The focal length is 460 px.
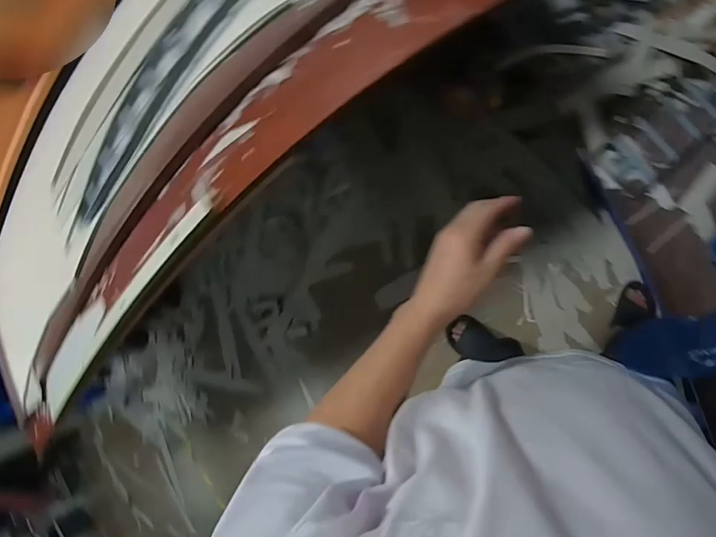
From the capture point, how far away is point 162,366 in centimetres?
215.8

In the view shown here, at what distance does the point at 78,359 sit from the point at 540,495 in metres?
0.86

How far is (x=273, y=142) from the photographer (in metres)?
0.51

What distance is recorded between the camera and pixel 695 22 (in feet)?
1.92

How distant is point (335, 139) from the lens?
149.4 centimetres

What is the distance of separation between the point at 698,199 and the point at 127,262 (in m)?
0.95

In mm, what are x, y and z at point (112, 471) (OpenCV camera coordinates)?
(-1971, 1407, 2845)

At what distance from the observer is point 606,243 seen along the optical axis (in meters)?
1.15

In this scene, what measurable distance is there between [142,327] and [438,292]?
2.17 metres

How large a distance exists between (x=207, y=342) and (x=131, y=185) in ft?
4.79

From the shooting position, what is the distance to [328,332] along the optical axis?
1661 millimetres

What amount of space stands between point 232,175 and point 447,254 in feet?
0.94

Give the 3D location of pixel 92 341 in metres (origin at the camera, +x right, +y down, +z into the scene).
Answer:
(-0.505, 0.113, 0.734)

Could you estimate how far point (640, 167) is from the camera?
0.66 meters

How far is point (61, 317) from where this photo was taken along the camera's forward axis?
0.75 meters

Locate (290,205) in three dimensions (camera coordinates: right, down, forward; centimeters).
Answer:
(-24.7, -22.5, 160.9)

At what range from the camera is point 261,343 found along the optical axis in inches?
70.68
